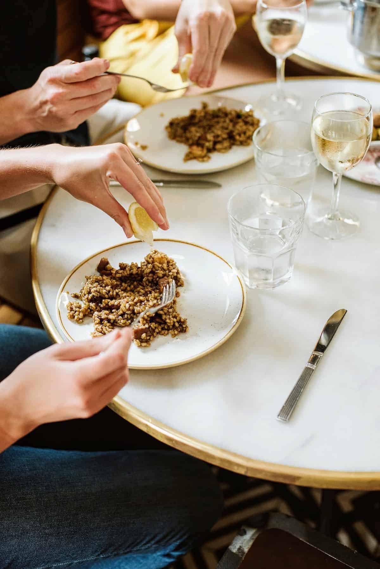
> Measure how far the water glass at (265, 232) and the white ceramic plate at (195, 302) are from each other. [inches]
5.2 in.
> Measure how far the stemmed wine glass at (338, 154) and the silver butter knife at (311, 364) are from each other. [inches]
11.8 in.
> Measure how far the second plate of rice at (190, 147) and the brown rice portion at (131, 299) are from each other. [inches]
15.5 in.
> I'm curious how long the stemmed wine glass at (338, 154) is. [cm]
20.2 cm.
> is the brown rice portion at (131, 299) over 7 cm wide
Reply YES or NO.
YES.
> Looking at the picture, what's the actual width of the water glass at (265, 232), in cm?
9.5 cm.
